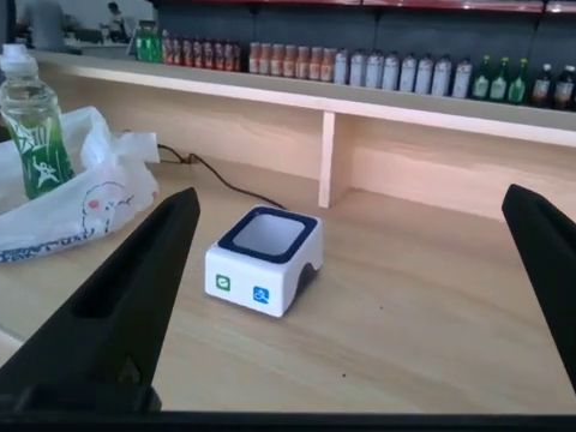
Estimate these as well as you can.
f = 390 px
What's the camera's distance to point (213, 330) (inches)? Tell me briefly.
That's 15.6 in.
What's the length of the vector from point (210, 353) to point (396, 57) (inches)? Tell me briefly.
About 75.6 in, straight-line.
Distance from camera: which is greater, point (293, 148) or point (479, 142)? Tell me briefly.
Point (293, 148) is further away.
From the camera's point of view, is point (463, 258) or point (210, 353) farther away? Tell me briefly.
The more distant is point (463, 258).
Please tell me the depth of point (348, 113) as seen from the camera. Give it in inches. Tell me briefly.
The camera is 22.6 in from point (348, 113).
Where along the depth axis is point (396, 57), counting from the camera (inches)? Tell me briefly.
About 76.3 in from the camera.
